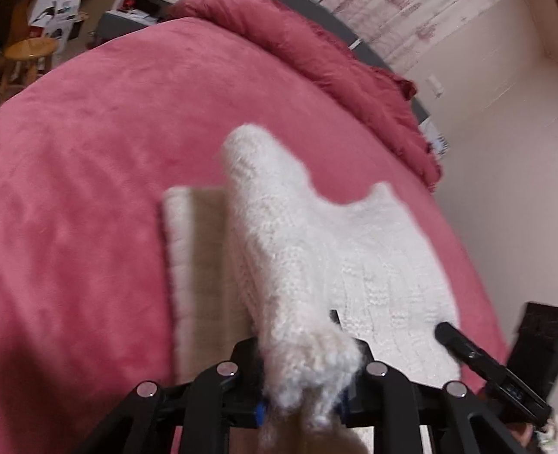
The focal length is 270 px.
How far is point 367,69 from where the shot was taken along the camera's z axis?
4.649 ft

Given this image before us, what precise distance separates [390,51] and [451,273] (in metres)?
1.747

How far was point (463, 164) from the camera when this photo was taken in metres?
2.058

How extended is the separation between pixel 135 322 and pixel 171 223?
67mm

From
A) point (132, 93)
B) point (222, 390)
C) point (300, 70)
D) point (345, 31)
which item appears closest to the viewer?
point (222, 390)

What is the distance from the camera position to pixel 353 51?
4.956ft

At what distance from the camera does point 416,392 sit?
6.2 cm

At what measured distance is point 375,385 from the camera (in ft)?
0.212

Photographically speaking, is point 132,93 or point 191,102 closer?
point 132,93

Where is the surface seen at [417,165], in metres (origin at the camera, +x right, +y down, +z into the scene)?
(0.766, -0.364, 1.334)

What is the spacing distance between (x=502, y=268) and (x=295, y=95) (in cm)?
191.7

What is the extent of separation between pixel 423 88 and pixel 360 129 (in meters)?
1.529

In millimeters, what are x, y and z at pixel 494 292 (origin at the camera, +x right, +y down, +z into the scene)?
(1572, 435, 1445)

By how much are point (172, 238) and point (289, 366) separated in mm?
113

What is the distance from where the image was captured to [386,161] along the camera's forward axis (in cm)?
92.0

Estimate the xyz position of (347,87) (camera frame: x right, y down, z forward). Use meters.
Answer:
(0.279, -0.604, 1.014)

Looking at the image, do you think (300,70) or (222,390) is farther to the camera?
(300,70)

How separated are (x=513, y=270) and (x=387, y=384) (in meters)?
2.136

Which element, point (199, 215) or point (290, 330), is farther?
point (199, 215)

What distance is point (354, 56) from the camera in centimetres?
149.1

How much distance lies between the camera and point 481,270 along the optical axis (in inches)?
62.95

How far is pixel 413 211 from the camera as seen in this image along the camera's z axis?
0.708 m

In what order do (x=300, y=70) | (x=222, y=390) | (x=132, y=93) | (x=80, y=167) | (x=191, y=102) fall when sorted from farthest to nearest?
(x=300, y=70), (x=191, y=102), (x=132, y=93), (x=80, y=167), (x=222, y=390)
